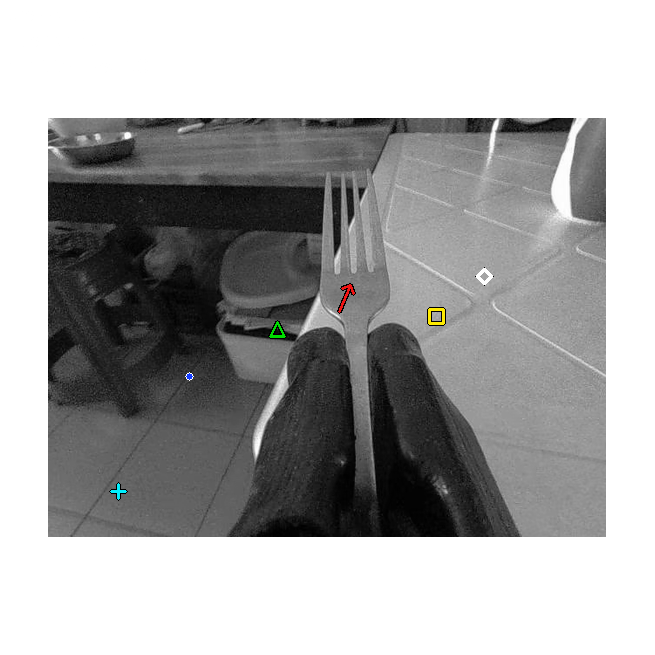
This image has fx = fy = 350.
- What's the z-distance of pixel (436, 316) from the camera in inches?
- about 7.9 inches
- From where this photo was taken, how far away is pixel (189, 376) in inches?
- about 44.7 inches
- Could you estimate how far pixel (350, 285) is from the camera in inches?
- about 4.9 inches
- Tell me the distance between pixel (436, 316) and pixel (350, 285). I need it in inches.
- about 3.7 inches
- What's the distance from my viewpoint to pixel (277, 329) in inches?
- about 37.3 inches
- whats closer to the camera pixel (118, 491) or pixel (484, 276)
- pixel (484, 276)
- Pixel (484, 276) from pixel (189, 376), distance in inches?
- about 42.5 inches
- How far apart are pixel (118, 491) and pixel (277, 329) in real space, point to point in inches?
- about 22.3 inches
